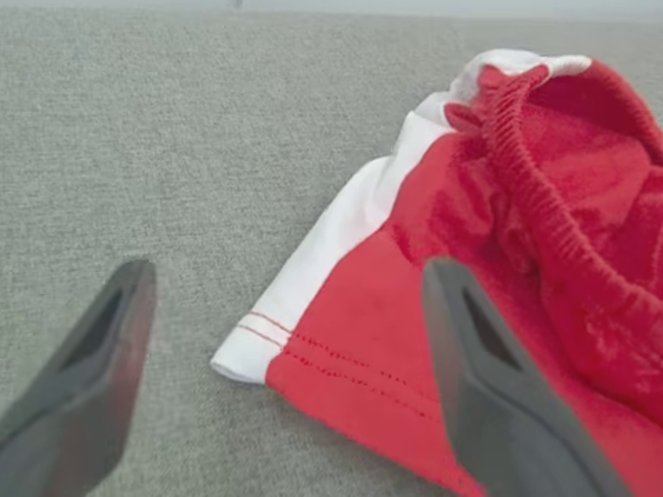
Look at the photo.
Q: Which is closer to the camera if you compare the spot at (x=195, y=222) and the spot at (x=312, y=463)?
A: The spot at (x=312, y=463)
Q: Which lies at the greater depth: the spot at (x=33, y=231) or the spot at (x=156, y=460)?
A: The spot at (x=33, y=231)
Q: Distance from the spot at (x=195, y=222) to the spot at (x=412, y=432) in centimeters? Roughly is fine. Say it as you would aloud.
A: Nine centimetres
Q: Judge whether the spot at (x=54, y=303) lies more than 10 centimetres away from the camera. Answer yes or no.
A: Yes
